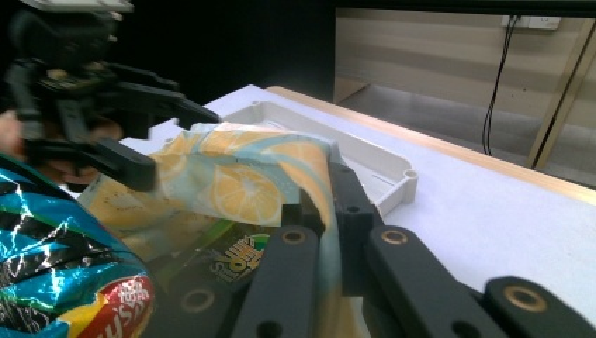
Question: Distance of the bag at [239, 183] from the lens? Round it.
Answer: About 15 cm

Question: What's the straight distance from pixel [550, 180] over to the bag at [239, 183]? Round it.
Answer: About 42 cm

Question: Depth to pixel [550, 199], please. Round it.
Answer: About 33 cm

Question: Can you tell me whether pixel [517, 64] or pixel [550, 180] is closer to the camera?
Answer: Pixel [550, 180]

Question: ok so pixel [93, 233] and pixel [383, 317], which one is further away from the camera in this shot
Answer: Pixel [93, 233]

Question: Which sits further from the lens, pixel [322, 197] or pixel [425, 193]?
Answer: Pixel [425, 193]

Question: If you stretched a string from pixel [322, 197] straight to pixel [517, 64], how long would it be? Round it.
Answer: About 145 cm

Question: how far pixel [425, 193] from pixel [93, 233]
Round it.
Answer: About 34 cm

